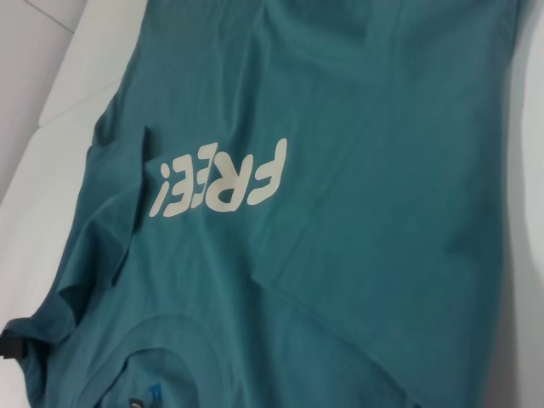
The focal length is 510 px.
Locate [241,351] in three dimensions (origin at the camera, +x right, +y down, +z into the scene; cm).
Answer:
(-2.0, 8.2, 29.4)

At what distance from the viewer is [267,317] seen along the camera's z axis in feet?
0.98

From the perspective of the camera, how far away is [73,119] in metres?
0.75

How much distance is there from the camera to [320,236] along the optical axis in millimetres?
297

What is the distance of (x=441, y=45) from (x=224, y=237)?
18.3 centimetres

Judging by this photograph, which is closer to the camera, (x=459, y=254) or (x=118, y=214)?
(x=459, y=254)

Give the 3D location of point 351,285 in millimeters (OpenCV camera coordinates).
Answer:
(39, 41, 267)

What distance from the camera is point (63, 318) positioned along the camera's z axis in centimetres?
48.6

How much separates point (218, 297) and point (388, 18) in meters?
0.21

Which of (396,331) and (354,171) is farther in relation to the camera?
(354,171)

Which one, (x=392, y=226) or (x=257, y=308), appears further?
(x=257, y=308)

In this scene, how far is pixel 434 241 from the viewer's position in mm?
243

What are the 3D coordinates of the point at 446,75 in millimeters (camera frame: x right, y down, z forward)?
(92, -71, 280)

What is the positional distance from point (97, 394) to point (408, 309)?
26.3 cm

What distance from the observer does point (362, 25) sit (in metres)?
0.35

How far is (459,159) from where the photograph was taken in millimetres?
253

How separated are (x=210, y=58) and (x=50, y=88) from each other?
1.905 feet

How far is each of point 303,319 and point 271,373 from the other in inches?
1.31

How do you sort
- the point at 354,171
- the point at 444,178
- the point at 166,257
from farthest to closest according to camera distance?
the point at 166,257 → the point at 354,171 → the point at 444,178

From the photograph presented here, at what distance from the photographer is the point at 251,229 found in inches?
13.53

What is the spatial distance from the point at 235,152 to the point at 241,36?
5.39 inches

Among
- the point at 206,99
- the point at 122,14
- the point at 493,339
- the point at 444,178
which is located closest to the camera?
the point at 493,339

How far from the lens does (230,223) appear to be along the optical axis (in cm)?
36.2
